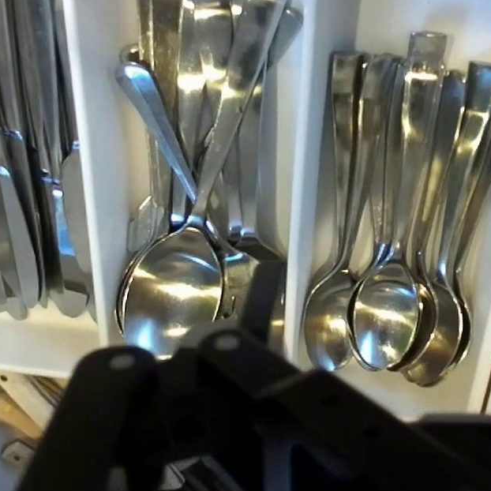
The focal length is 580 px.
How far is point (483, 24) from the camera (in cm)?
29.9
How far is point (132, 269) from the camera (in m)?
0.36
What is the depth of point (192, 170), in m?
0.33
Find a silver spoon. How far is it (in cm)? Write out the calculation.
Location: (392, 300)
Opposite edges: (382, 367), (437, 34)
Size in the image = sqrt((437 - 382)^2 + (367 - 34)^2) = 338 px
Real size ≈ 19.6 cm
Distance from the camera = focal length * real size / size in the image = 580 * 19.6 / 338 = 33.6 cm
